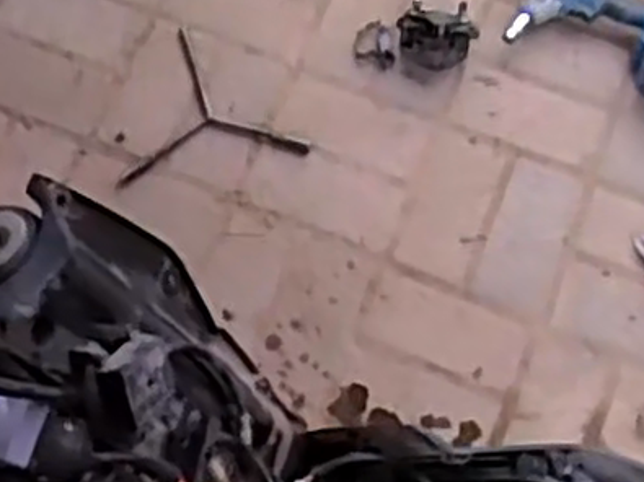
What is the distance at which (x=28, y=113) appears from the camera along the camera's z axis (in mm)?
1420

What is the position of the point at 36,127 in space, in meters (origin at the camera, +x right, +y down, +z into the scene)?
(-0.364, -0.145, 1.416)

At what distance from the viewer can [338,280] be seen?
137.4 centimetres

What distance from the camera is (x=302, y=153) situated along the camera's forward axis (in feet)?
4.628

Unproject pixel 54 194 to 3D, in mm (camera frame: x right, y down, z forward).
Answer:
(-131, -23, 544)

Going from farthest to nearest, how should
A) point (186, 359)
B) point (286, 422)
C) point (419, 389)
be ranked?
point (419, 389)
point (286, 422)
point (186, 359)

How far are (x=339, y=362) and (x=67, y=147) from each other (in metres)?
0.440

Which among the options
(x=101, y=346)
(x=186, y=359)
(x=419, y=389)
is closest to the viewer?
(x=101, y=346)

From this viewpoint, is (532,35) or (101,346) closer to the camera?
(101,346)

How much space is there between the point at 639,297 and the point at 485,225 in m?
0.206

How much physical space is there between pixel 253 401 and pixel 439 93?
2.573 feet

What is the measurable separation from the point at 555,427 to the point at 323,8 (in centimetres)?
60.6

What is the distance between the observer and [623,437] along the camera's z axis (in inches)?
53.09

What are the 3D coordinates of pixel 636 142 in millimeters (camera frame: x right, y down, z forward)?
(398, -125, 1420)

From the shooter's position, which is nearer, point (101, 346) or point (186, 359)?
point (101, 346)

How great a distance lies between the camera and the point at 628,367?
4.451ft

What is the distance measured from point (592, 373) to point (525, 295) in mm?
122

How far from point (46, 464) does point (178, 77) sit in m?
0.956

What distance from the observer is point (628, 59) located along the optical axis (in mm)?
1428

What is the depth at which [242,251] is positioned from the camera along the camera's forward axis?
4.556 ft

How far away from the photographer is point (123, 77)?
4.709 ft

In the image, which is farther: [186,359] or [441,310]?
[441,310]

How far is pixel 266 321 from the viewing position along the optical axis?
136.8 cm
